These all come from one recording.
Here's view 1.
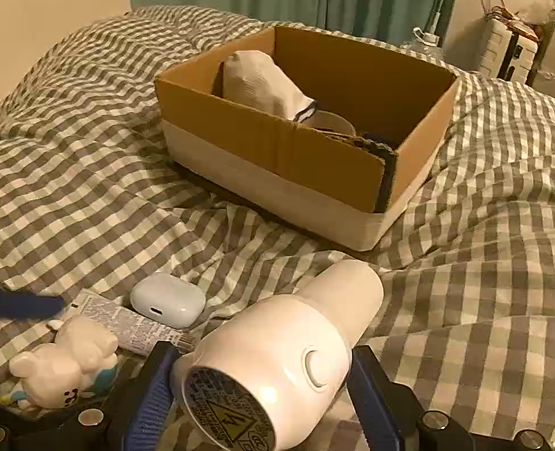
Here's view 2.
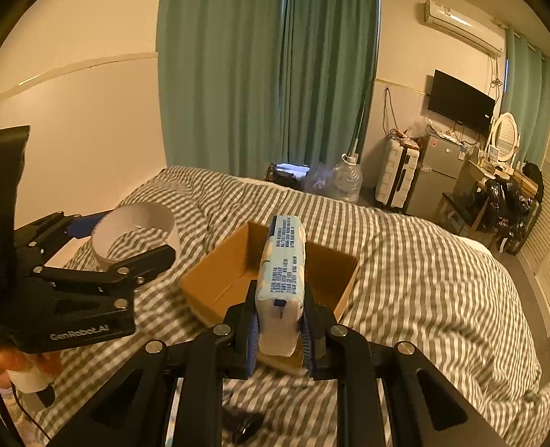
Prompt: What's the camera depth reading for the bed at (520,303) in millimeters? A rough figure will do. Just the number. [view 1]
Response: 158

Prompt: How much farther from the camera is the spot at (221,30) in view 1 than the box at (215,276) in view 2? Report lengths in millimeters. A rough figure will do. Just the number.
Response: 232

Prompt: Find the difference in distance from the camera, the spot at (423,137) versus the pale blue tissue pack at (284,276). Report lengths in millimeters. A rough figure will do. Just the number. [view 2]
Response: 1498

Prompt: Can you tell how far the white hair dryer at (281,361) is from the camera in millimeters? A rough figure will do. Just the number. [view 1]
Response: 84

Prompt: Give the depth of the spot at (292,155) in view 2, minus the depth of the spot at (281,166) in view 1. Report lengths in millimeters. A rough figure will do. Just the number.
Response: 2245

